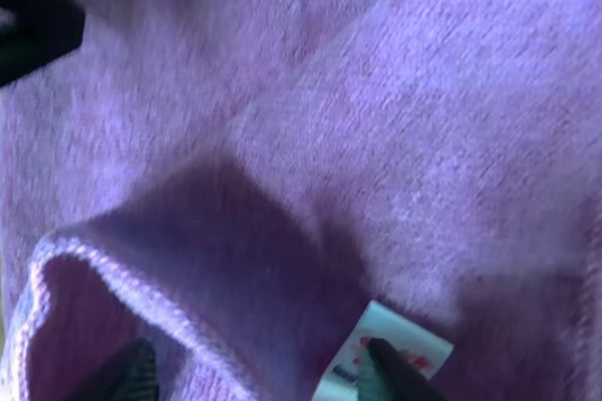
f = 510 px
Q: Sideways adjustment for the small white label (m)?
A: My estimate is 0.039 m to the right.
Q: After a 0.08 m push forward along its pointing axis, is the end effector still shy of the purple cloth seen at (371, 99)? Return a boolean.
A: False
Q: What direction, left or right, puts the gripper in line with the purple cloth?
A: That's right.
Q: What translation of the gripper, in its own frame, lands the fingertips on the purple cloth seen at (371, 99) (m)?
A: Move 0.024 m to the right, 0.045 m up and 0.032 m forward.
